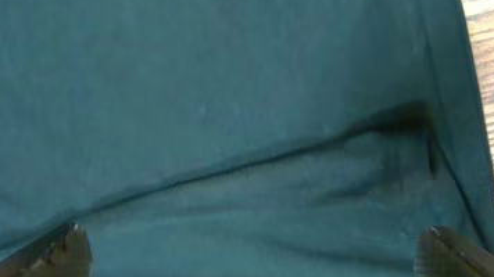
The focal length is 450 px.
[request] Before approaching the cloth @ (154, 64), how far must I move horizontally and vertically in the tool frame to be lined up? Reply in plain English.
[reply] The sideways and vertical offset from the gripper's axis to the cloth @ (154, 64) is 2.6 inches to the left and 1.6 inches down.
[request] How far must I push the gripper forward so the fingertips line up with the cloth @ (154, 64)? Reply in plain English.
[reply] 8.1 inches ahead.
